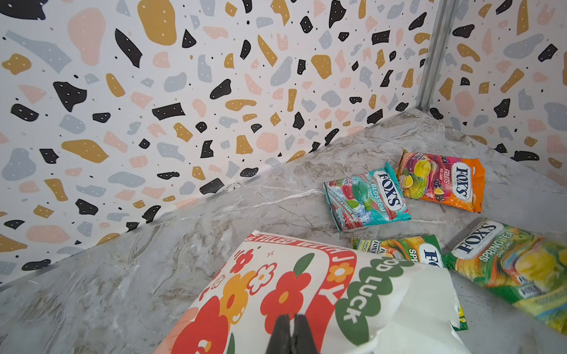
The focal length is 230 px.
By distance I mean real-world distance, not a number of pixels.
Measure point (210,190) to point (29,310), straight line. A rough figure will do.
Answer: 39 cm
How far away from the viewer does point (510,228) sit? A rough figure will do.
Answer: 34 cm
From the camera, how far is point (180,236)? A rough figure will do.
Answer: 50 cm
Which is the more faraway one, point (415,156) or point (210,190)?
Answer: point (210,190)
